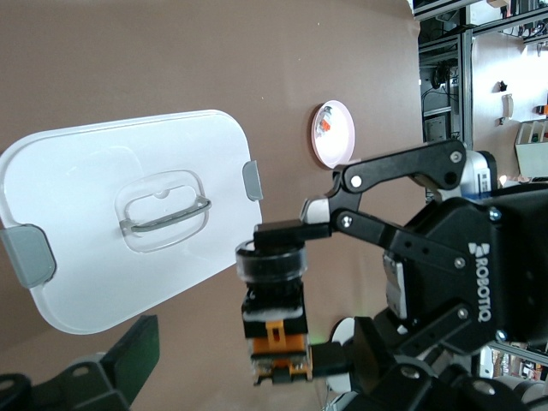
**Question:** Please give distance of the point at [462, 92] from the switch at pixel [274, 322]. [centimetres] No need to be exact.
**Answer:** Approximately 154 cm.

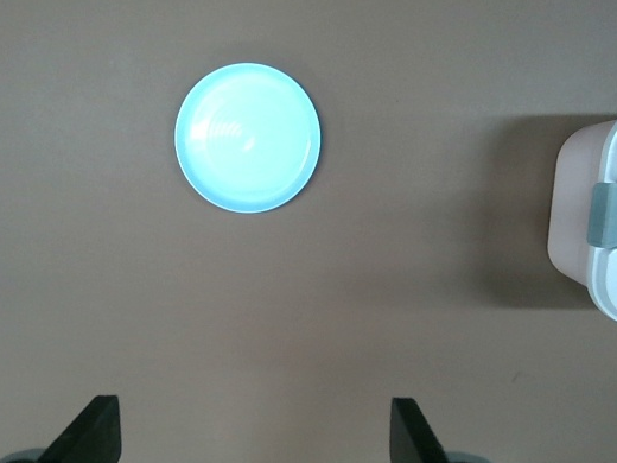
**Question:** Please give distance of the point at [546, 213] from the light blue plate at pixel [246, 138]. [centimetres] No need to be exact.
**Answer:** Approximately 41 cm.

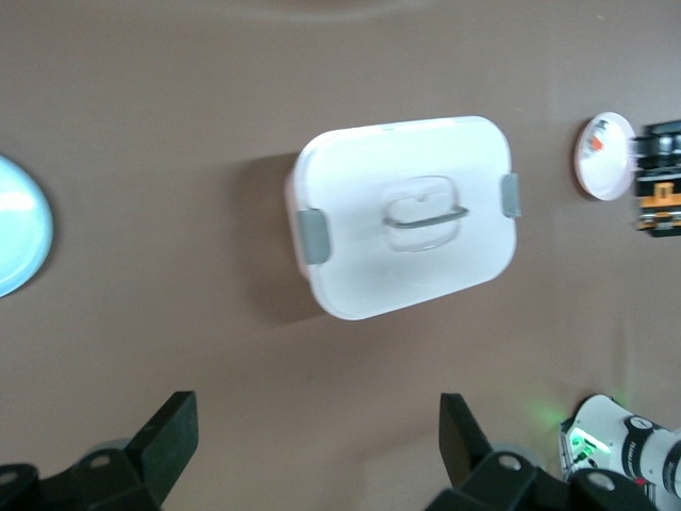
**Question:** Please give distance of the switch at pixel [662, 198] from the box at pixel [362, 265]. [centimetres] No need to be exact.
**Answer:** Approximately 31 cm.

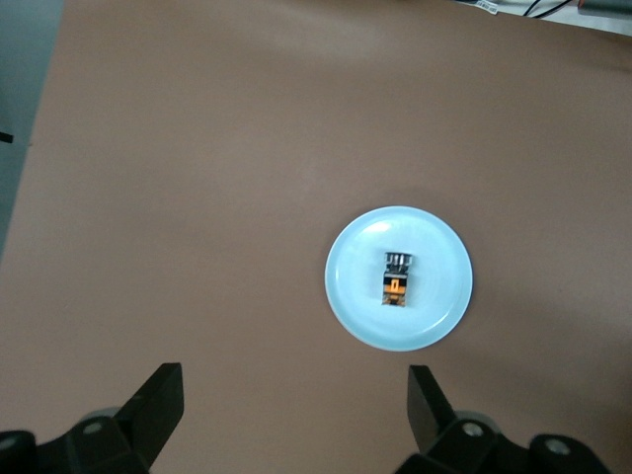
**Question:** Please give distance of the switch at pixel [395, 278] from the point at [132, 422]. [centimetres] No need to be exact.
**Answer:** Approximately 40 cm.

